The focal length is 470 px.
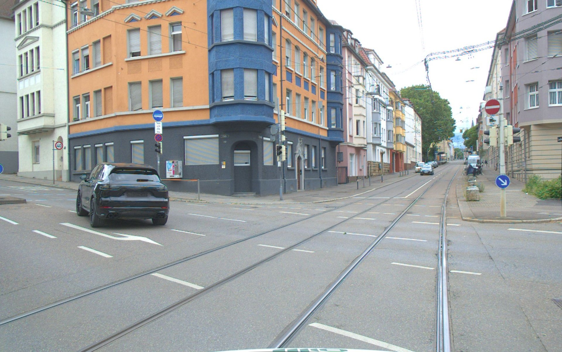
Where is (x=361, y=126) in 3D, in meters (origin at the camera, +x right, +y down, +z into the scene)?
(8.74, -5.08, 54.31)

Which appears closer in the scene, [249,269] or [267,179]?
[249,269]

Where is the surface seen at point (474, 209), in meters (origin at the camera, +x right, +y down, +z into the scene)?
(7.22, 1.33, 18.04)

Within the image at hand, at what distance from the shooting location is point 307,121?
37.6 metres

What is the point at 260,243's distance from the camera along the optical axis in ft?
34.6

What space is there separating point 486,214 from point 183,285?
41.2 ft

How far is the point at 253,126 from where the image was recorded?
2793cm

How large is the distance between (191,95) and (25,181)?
56.1 feet

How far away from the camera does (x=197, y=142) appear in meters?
29.2

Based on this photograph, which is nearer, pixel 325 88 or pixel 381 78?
pixel 325 88

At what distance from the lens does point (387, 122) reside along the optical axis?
75106mm

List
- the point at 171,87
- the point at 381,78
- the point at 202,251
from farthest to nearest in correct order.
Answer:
the point at 381,78, the point at 171,87, the point at 202,251

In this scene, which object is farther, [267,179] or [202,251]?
[267,179]

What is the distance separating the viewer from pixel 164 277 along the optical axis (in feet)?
23.9

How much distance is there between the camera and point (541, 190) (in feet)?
73.9

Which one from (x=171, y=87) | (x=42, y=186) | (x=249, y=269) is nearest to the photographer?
(x=249, y=269)

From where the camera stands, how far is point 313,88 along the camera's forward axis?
39700 millimetres

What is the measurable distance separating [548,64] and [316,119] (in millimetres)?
17606

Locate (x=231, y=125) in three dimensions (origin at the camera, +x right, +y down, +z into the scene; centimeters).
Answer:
(-317, -267, 2760)

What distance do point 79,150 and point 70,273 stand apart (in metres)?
30.7

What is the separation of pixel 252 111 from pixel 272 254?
18745 mm

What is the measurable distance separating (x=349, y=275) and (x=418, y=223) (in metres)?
7.33

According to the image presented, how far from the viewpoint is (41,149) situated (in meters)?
39.5
